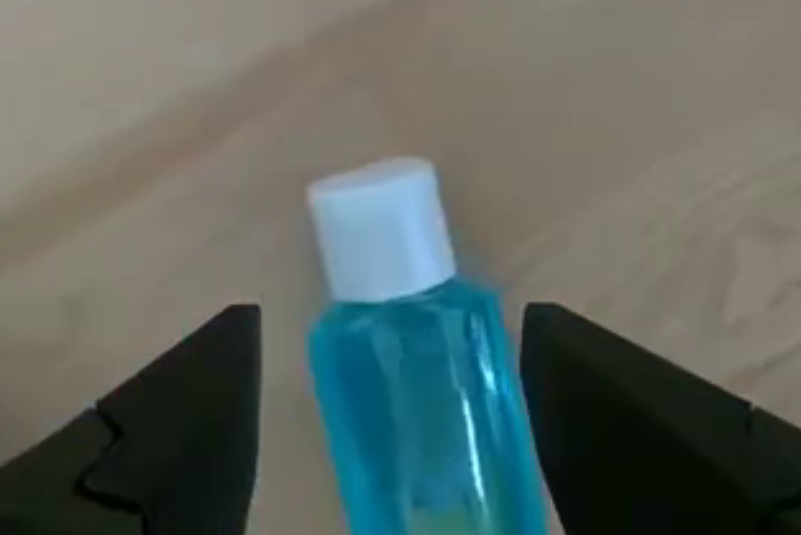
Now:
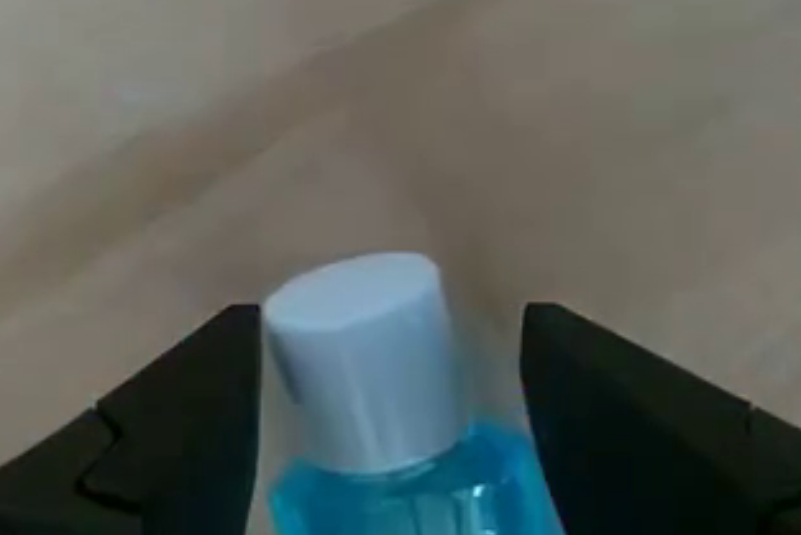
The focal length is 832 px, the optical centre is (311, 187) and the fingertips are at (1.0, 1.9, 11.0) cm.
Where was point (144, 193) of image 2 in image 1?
[197, 130]
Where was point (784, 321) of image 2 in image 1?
[666, 220]
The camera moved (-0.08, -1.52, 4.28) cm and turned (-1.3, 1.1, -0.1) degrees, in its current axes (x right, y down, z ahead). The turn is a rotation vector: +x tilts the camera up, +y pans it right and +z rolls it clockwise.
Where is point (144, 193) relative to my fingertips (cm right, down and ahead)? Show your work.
Same point in image 1: (197, 130)
Lens distortion: small
Corrected for the turn = (197, 130) rotated by (1.3, -1.1, 0.1) degrees = (181, 111)
Shift in y = 111 - 193 = -82 px
Pixels from centre = 111 - 187 = -76 px
Depth = (focal length · move down - pixels from centre · move ahead) / shift = (832 · (-1.52) - (-76) · 4.28) / (-82) = (-1264.64 - (-325.28)) / (-82) = -939.36 / (-82) = 11.5 cm
Right of the camera = (x - centre x) · depth / focal length = (144 - 311) · 11.5 / 832 = -2.3 cm
Down from the camera = (y - centre y) · depth / focal length = (193 - 187) · 11.5 / 832 = 0.1 cm
Offset = (right, down, depth) - fingertips = (-2.3, 0.1, 11.5) - (1.0, 1.9, 11.0) = (-3.3, -1.8, 0.5) cm
Between the fingers? maybe
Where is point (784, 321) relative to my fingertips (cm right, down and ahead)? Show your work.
Same point in image 1: (666, 220)
Lens distortion: small
Corrected for the turn = (666, 220) rotated by (1.3, -1.1, 0.1) degrees = (647, 202)
Shift in x = 647 - 784 = -137 px
Pixels from centre = 647 - 311 = 336 px
Depth = (focal length · move right - pixels from centre · move ahead) / shift = (832 · (-0.08) - 336 · 4.28) / (-137) = (-66.56 - 1438.08) / (-137) = -1504.64 / (-137) = 11.0 cm
Right of the camera = (x - centre x) · depth / focal length = (784 - 311) · 11.0 / 832 = 6.3 cm
Down from the camera = (y - centre y) · depth / focal length = (321 - 187) · 11.0 / 832 = 1.8 cm
Offset = (right, down, depth) - fingertips = (6.3, 1.8, 11.0) - (1.0, 1.9, 11.0) = (5.3, -0.1, 0.0) cm
Between the fingers? no
